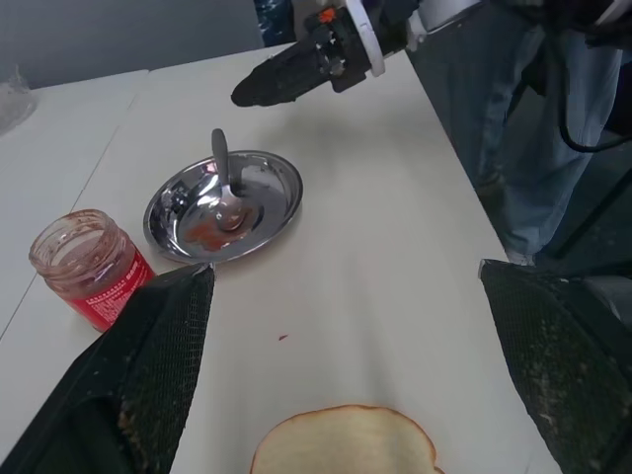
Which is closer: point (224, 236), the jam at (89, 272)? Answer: the jam at (89, 272)
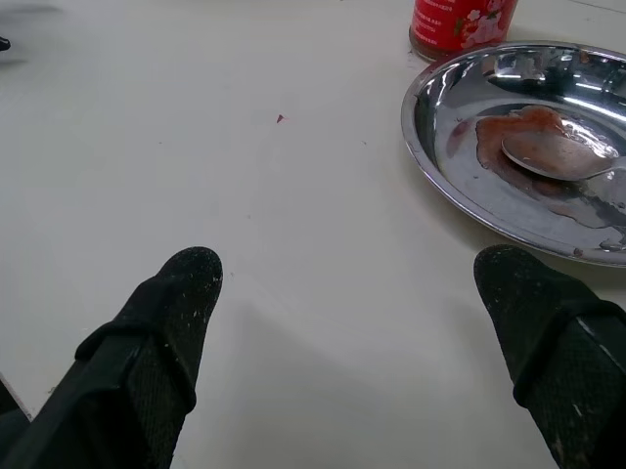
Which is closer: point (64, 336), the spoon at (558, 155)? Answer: point (64, 336)
